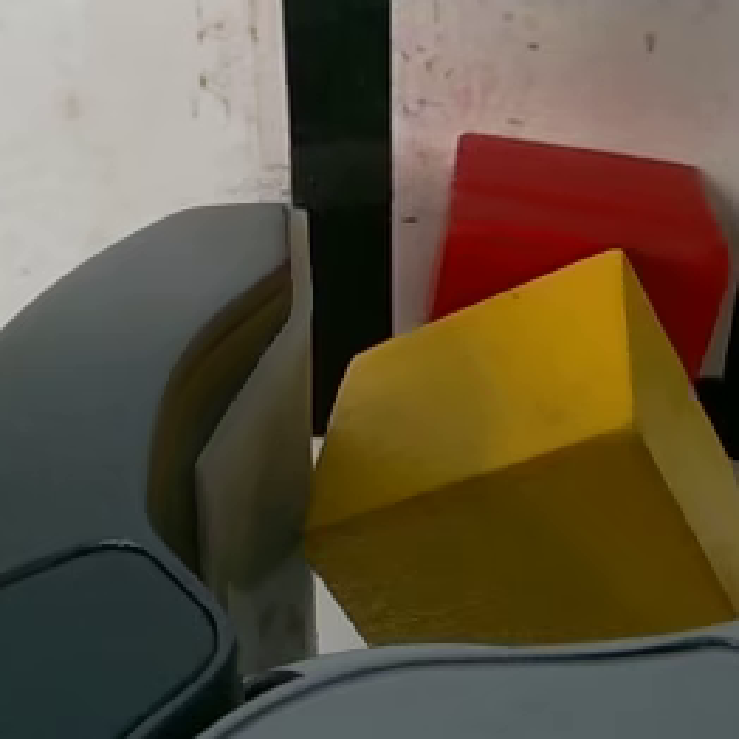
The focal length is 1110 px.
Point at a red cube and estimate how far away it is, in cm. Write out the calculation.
Location: (582, 229)
Edges: (448, 223), (727, 279)
Size in the image = sqrt((727 - 448)**2 + (279 - 223)**2) = 285 px
True size ~ 4.0 cm
Depth = focal length * true size / size in the image = 1110 * 4.0 / 285 = 15.6 cm
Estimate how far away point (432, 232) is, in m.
0.197
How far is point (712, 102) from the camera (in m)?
0.177
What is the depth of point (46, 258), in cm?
21.4
